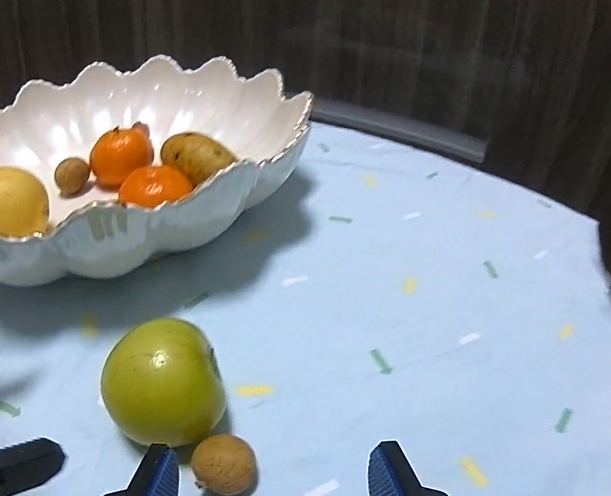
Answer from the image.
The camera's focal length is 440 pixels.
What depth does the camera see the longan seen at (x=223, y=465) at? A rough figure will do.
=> 13 cm
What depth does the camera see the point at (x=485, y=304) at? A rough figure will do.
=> 23 cm
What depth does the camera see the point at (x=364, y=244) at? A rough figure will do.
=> 27 cm
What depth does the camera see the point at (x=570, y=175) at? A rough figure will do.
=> 56 cm
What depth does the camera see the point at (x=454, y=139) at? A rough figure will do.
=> 62 cm
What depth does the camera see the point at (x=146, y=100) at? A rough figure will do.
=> 37 cm
